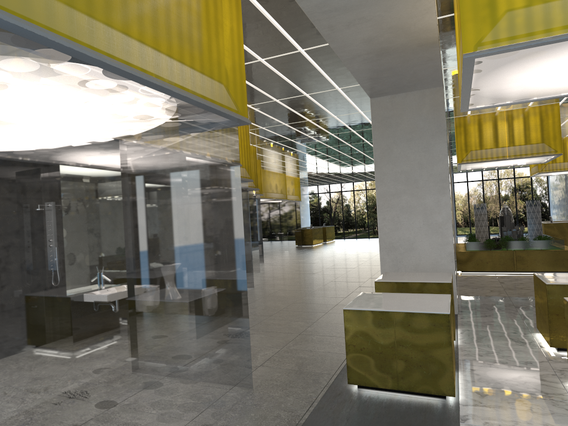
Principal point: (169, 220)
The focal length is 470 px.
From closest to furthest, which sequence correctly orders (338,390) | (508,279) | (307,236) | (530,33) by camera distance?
(530,33)
(338,390)
(508,279)
(307,236)

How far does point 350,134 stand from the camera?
20230mm

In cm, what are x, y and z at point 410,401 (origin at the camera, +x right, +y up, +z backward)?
(311, -234, -612)

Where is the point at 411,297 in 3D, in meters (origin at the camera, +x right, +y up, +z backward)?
(3.68, -1.17, -7.18)

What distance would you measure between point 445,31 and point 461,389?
6.70 m

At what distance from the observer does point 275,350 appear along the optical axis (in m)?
8.80

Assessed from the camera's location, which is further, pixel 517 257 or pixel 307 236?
pixel 307 236

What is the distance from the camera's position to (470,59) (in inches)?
210

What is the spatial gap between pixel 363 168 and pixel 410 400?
31806 mm

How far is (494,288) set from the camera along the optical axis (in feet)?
47.2

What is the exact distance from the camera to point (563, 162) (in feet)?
80.6

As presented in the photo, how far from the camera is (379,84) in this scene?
1066 cm

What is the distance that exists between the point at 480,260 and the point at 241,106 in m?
15.6

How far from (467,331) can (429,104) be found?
17.5ft

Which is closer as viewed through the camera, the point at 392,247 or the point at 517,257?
the point at 392,247

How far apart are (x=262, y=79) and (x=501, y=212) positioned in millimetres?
15637

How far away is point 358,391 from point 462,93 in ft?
14.9

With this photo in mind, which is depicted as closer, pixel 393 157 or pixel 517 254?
pixel 393 157

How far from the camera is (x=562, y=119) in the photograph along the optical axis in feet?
63.5

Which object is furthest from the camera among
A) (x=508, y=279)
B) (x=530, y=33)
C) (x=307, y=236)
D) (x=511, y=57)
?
(x=307, y=236)

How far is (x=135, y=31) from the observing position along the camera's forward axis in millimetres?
4537

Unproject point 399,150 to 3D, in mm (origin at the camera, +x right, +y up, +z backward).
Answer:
(5669, 1727, -11649)

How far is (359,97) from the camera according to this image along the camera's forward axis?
1393 cm
